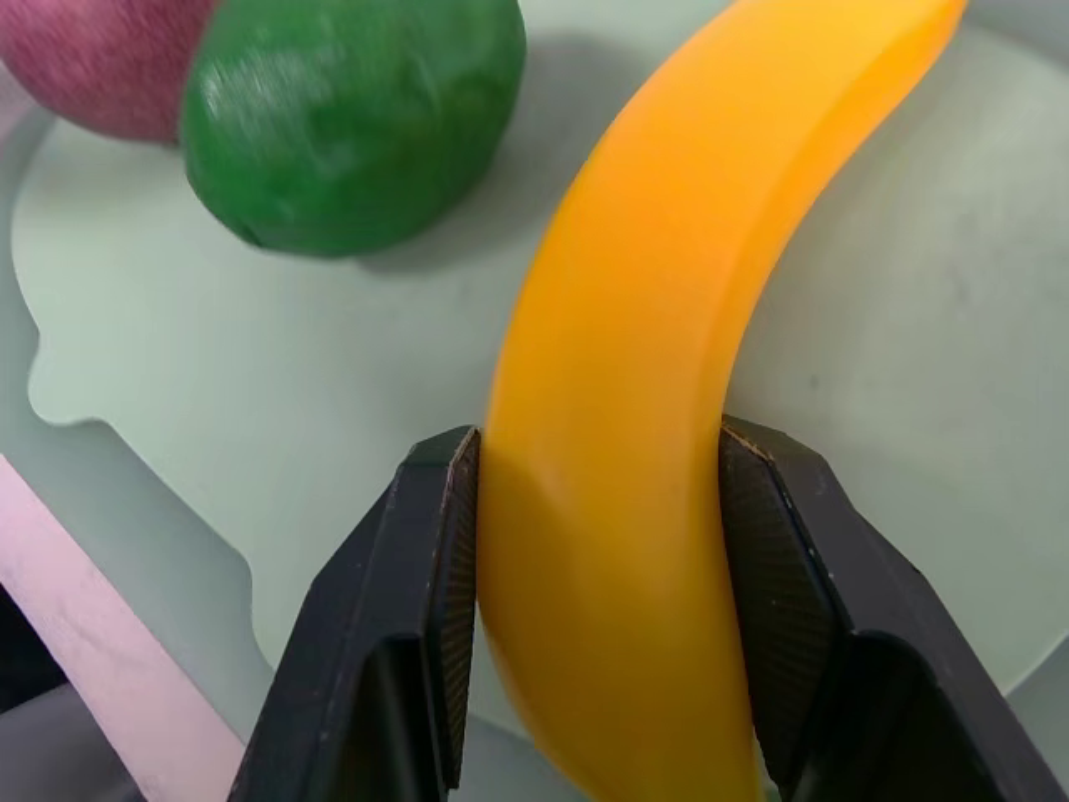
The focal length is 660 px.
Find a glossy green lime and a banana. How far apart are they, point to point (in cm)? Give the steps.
Glossy green lime: pixel (343, 121), depth ≈ 10.5 cm
Banana: pixel (607, 602), depth ≈ 7.7 cm
Difference in the image plane ≈ 7.8 cm
Depth difference = 10.5 - 7.7 = 2.8 cm
Distance = sqrt(difference in the image plane^2 + depth difference^2) = sqrt(7.8^2 + 2.8^2) = 8.3 cm
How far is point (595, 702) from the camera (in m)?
0.076
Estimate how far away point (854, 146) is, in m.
0.095
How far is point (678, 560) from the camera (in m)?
0.076
